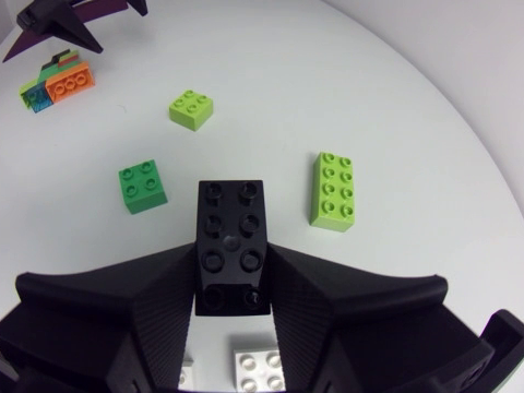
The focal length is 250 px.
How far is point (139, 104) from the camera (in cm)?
25.0
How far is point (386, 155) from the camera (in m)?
0.238
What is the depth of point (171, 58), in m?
0.302
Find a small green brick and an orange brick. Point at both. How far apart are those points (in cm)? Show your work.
Small green brick: at (191, 109), depth ≈ 21.7 cm
Orange brick: at (72, 81), depth ≈ 24.5 cm
Offset across the image ≈ 17.7 cm
Depth offset = 24.5 - 21.7 = 2.8 cm
Distance = √(offset across the image² + depth offset²) = √(17.7² + 2.8²) = 17.9 cm
